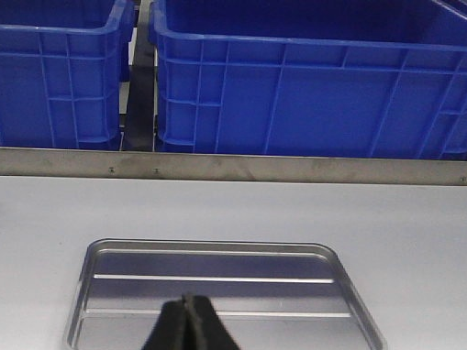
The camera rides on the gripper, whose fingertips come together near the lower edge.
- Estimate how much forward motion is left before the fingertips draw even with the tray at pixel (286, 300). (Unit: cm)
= 23.9
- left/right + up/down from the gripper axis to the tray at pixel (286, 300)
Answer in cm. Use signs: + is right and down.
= [+8.8, +13.8]
